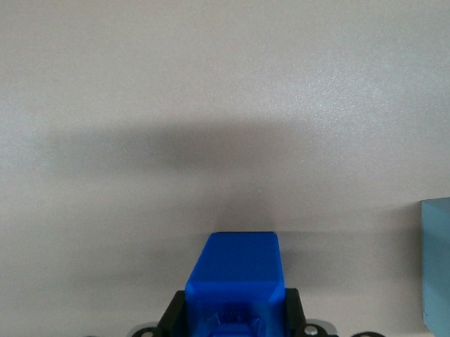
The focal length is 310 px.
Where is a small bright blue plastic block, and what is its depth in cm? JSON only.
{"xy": [234, 291], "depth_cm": 13.5}
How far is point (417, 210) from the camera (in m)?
0.198
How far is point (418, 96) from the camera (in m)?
0.187
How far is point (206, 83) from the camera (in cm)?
19.0
